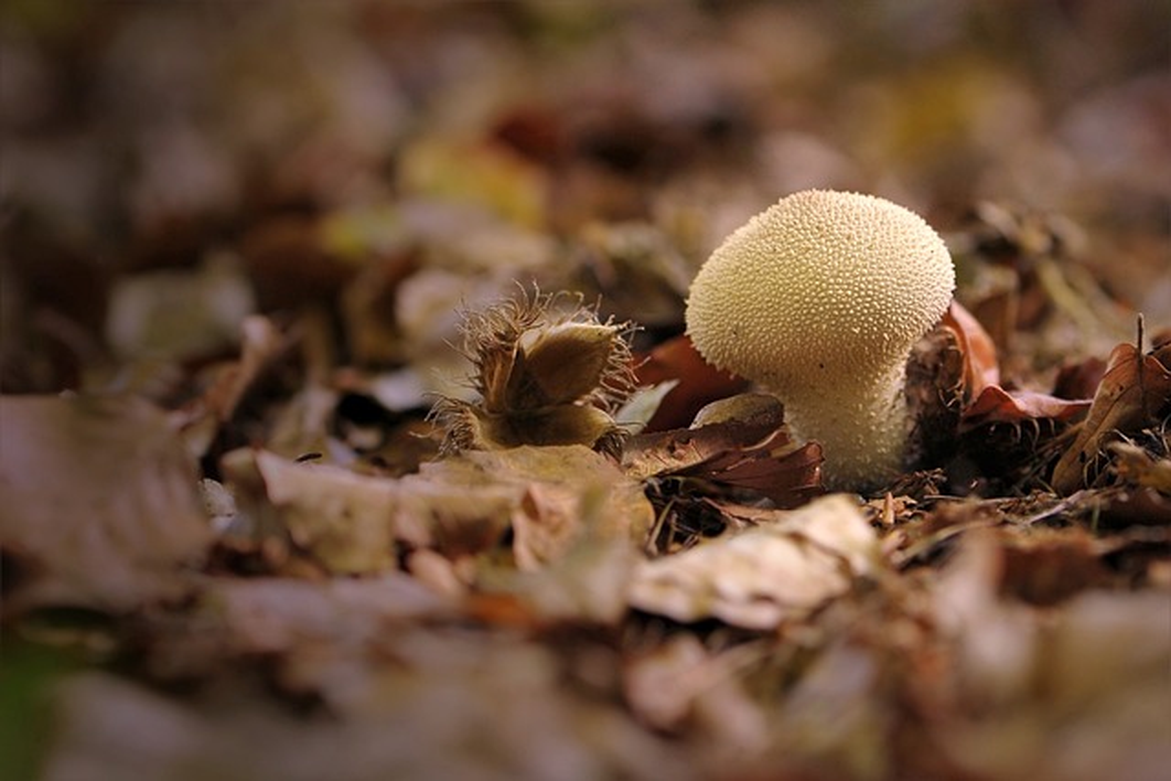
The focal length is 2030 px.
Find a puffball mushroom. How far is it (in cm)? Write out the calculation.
Pixel: (826, 319)
Endpoints: (796, 194), (870, 487)
Apparent size = sqrt((870 - 796)^2 + (487 - 194)^2) = 302 px
Real size: about 3.9 cm
Distance = focal length * real size / apparent size = 2030 * 3.9 / 302 = 26.2 cm
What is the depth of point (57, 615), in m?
0.217
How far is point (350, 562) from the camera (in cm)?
22.8
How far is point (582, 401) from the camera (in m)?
0.269
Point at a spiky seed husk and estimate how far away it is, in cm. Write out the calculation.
Pixel: (540, 379)
Endpoints: (432, 408), (630, 355)
Apparent size = sqrt((630 - 432)^2 + (408 - 355)^2) = 205 px
Real size: about 2.7 cm
Distance = focal length * real size / apparent size = 2030 * 2.7 / 205 = 26.7 cm
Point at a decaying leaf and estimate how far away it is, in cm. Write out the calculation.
Pixel: (763, 567)
Endpoints: (632, 604), (875, 538)
Apparent size = sqrt((875 - 632)^2 + (604 - 538)^2) = 252 px
Real size: about 2.8 cm
Distance = focal length * real size / apparent size = 2030 * 2.8 / 252 = 22.6 cm
